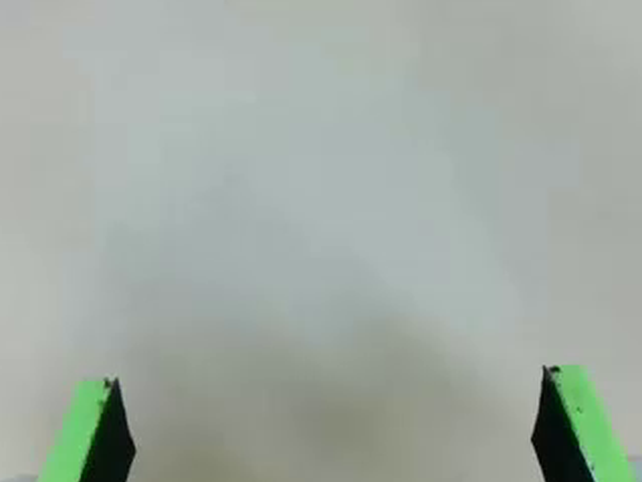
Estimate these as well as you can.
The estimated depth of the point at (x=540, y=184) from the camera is 264mm.
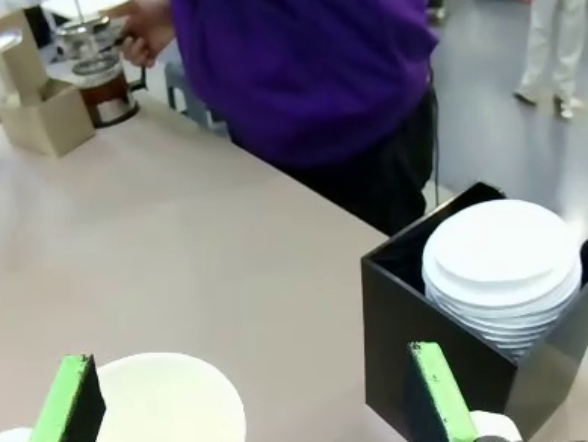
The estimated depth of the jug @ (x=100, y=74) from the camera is 814mm.
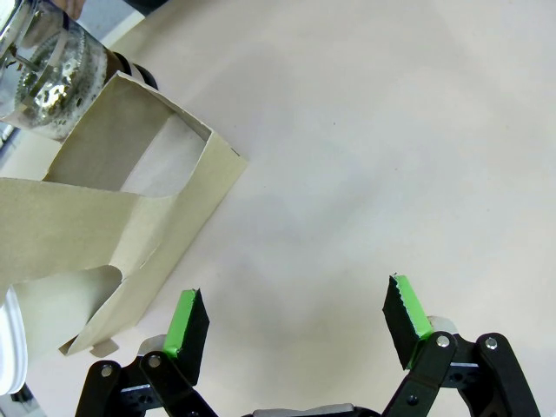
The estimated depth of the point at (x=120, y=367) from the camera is 86mm.
